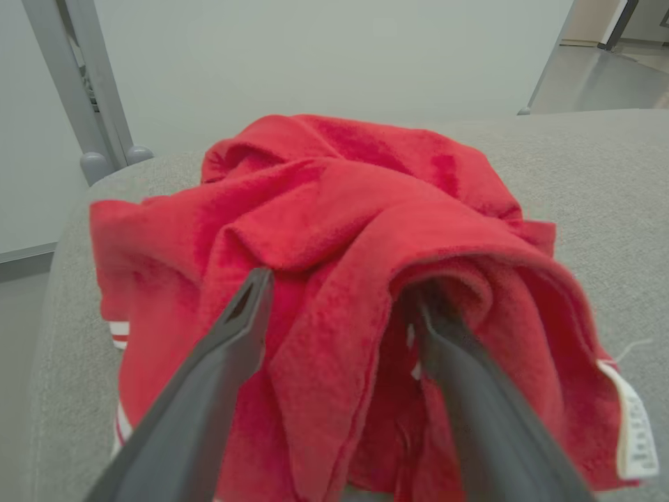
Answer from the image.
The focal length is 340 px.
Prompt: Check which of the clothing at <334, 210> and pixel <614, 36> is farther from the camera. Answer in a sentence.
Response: For the clothing at <334, 210> versus pixel <614, 36>, the deeper object is pixel <614, 36>.

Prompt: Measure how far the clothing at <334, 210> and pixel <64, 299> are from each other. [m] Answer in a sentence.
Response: The distance of the clothing at <334, 210> from pixel <64, 299> is about 0.225 m.

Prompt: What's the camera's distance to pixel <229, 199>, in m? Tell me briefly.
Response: The distance between the lens and pixel <229, 199> is 0.124 m.

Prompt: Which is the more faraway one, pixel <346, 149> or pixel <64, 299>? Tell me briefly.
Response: For pixel <346, 149> versus pixel <64, 299>, the deeper object is pixel <64, 299>.

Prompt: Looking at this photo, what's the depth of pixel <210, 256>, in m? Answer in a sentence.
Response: The distance between the camera and pixel <210, 256> comes out to 0.115 m.

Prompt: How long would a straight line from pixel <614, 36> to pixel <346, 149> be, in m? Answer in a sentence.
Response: The direct distance between pixel <614, 36> and pixel <346, 149> works out to 4.162 m.

